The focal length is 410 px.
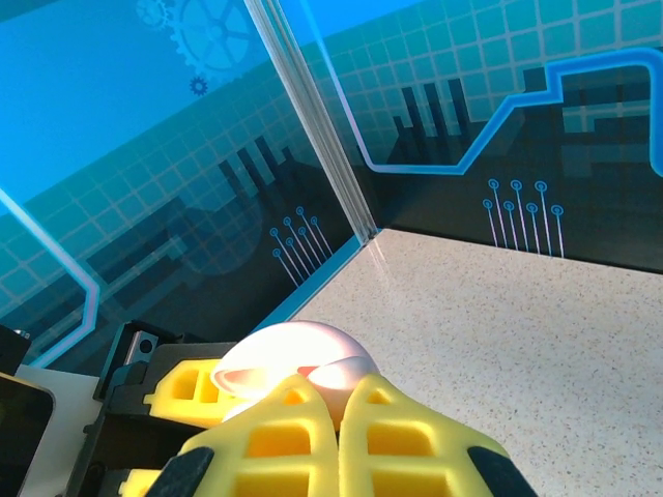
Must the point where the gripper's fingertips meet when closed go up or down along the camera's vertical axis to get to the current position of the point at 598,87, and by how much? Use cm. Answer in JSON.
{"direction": "up", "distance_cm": 22.1}

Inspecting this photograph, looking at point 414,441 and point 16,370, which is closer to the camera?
point 414,441

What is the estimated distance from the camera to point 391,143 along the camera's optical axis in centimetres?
73.8

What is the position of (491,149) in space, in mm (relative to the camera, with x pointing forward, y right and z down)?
(599, 235, -153)

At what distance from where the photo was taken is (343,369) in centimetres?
9.0

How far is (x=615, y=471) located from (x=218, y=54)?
2.567 ft

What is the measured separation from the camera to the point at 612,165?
0.49 m

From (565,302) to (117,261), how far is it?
0.67m

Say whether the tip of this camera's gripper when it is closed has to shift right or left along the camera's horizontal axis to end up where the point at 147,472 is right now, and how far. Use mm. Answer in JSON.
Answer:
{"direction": "left", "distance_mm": 59}

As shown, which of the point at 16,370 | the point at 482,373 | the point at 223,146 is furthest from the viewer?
the point at 223,146

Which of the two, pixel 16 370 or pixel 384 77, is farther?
pixel 384 77

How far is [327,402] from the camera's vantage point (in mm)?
82

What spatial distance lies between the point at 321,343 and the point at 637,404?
47.1 centimetres

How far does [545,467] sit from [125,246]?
0.64m

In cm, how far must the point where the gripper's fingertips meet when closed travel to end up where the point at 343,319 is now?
63.3

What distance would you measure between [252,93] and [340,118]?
6.81 inches

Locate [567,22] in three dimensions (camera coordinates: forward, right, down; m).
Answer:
(0.434, 0.254, -0.250)

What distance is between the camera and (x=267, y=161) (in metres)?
0.78

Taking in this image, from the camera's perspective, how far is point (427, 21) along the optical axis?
1.786 feet

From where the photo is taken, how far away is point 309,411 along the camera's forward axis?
2.96 inches

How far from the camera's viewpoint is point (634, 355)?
462 mm

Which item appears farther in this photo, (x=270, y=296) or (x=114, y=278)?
(x=270, y=296)

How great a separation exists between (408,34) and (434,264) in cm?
37.8

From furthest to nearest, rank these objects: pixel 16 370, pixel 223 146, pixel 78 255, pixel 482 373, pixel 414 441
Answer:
1. pixel 223 146
2. pixel 78 255
3. pixel 482 373
4. pixel 16 370
5. pixel 414 441

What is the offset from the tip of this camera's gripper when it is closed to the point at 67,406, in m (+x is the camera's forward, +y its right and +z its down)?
(0.057, -0.101, 0.023)

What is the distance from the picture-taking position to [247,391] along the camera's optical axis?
0.12 m

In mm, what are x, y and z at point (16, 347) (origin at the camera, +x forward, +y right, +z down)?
(131, -103, 31)
